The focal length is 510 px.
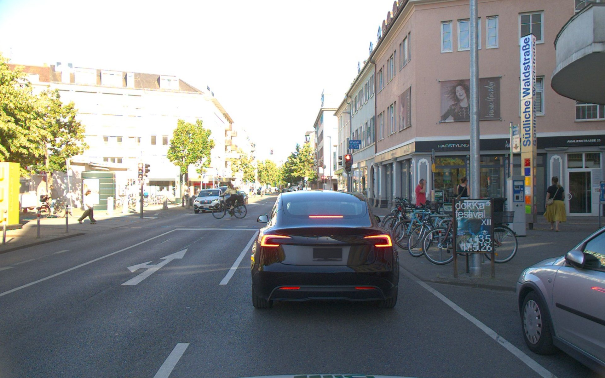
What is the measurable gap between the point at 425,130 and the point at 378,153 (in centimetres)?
1115

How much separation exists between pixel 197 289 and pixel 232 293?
66cm

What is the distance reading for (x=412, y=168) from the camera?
27.8 metres

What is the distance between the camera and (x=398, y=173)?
32.5 meters

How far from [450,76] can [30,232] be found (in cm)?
2079

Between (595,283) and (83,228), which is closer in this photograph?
(595,283)

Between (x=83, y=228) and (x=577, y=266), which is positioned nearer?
(x=577, y=266)

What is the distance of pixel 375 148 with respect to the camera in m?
40.3

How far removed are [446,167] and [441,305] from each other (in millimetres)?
21461

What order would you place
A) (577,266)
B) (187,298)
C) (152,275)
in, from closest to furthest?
(577,266) < (187,298) < (152,275)

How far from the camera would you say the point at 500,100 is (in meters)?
26.1

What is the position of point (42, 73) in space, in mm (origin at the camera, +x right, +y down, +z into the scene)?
(-40616, -16471, 78023)

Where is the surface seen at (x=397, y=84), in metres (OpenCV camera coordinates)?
(5.67, -6.07, 32.05)

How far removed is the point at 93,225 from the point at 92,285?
1635cm

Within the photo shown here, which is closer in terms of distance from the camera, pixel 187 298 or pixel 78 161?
pixel 187 298

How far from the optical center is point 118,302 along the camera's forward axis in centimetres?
688

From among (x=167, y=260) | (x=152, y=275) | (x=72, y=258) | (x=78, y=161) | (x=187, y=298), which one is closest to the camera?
(x=187, y=298)

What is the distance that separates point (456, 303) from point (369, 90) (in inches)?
1492

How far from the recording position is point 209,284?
8.03m

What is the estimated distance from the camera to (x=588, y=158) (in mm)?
26142

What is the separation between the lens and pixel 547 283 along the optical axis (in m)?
4.65

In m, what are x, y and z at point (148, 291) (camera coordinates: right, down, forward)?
(-2.33, 1.48, 7.47)

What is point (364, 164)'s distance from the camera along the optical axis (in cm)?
4590
